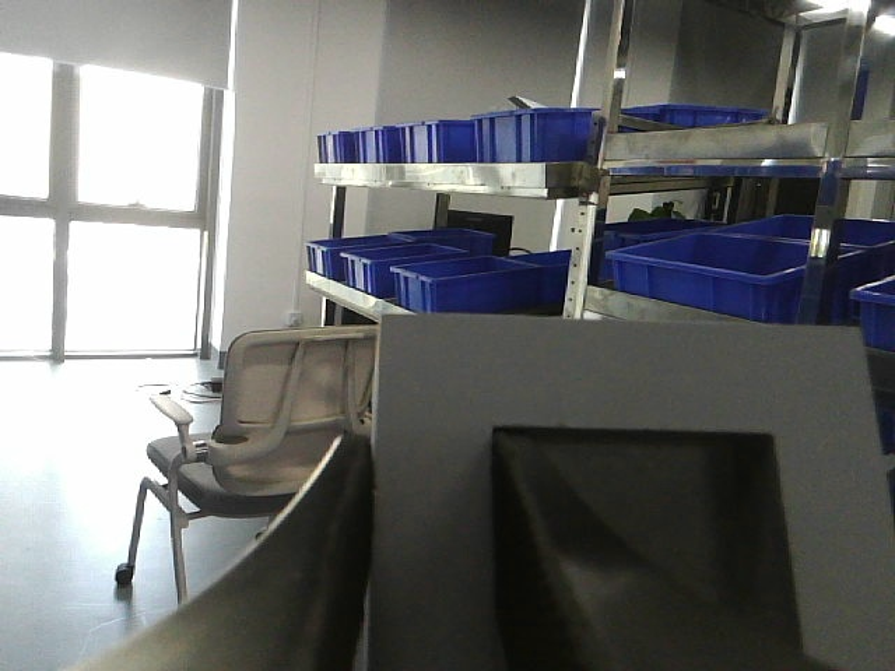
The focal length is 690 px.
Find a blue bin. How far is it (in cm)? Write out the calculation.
Location: (477, 283)
Opposite edges: (397, 284), (539, 284)
Size in pixels = 539 - 397 = 142 px
Actual size ~ 52.0 cm
Depth = focal length * actual size / size in pixels = 690 * 52.0 / 142 = 252.7 cm
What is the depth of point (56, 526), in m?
2.33
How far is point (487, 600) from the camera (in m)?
0.10
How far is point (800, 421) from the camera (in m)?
0.11
